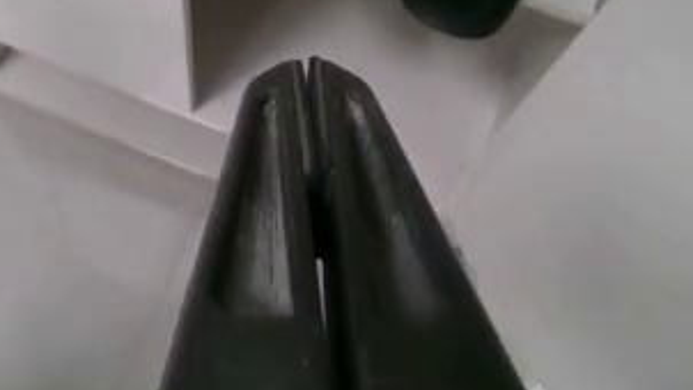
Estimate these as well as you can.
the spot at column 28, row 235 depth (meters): 0.820
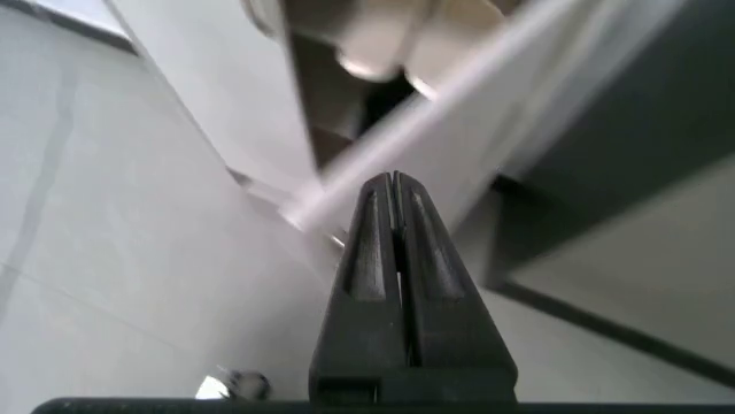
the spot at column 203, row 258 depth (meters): 1.046
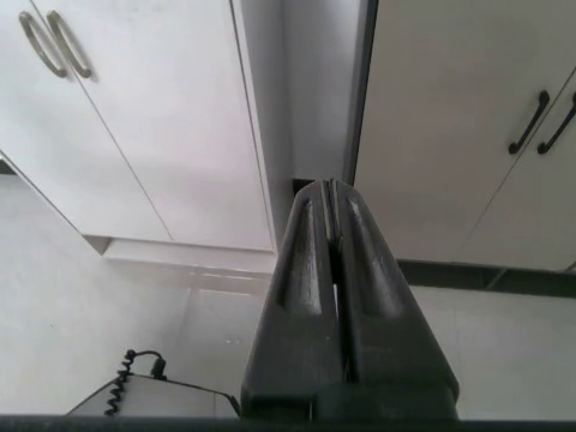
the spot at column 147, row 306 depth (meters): 1.089
